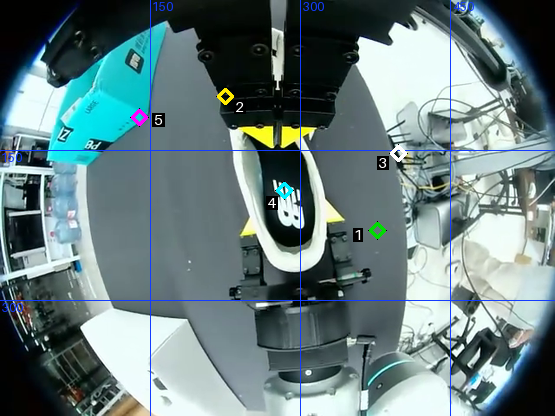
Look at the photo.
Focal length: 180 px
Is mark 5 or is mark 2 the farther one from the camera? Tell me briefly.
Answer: Farther: mark 5
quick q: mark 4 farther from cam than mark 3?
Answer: No
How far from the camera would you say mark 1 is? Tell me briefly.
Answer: 24.1 cm.
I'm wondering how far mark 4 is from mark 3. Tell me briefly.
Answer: Best guess: 93.3 cm.
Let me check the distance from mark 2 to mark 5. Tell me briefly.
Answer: About 33.7 cm, straight-line.
